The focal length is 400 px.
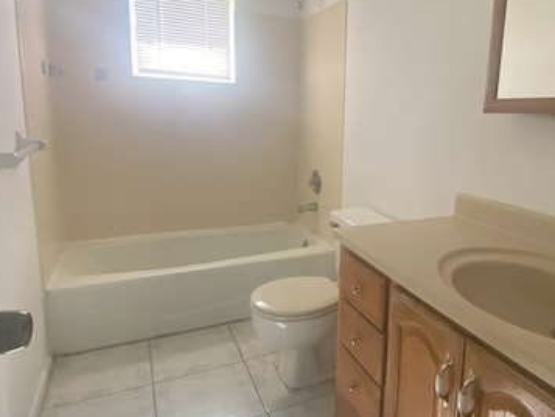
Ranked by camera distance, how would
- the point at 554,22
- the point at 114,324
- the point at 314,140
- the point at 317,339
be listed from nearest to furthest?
the point at 554,22, the point at 317,339, the point at 114,324, the point at 314,140

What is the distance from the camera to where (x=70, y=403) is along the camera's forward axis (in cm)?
193

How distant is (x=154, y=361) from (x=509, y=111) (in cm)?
197

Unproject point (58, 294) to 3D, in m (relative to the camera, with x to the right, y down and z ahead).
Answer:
(-1.01, 0.41, 2.23)

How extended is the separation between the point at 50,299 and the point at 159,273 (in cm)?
47

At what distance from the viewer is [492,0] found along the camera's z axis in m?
1.22

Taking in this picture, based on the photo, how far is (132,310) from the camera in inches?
91.5

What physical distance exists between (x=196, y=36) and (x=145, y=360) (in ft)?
6.71

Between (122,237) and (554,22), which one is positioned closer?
(554,22)

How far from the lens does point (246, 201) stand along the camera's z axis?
10.5 ft

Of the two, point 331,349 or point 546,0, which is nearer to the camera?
point 546,0

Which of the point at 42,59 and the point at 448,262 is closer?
the point at 448,262

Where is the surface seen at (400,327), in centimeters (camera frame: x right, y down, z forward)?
(33, 32, 103)

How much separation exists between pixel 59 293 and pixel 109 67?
1.40 metres

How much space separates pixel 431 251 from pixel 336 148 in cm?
150

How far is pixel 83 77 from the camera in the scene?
272cm

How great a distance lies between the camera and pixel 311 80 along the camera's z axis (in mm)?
2815

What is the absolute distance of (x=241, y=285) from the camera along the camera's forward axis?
8.05ft

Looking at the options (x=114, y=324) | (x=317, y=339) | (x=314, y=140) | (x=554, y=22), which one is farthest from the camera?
(x=314, y=140)

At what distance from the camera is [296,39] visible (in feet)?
9.75

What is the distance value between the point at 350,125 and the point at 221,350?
1412 mm

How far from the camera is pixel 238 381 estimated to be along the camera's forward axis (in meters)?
1.96

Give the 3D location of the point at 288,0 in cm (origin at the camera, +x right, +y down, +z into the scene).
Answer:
(11, -152, 288)
